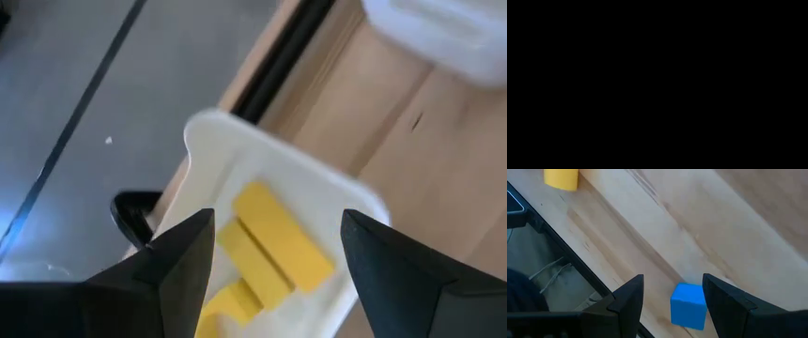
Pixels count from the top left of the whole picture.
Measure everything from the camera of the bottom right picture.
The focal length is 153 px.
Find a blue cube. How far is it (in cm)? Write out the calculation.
Pixel: (688, 306)
Edges: (685, 327), (691, 283)
Apparent size = sqrt((691 - 685)**2 + (327 - 283)**2) = 44 px
Real size ~ 4.1 cm
Depth = focal length * real size / apparent size = 153 * 4.1 / 44 = 14.3 cm
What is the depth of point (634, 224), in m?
0.163
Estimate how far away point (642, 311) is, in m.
0.199
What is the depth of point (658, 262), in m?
0.167
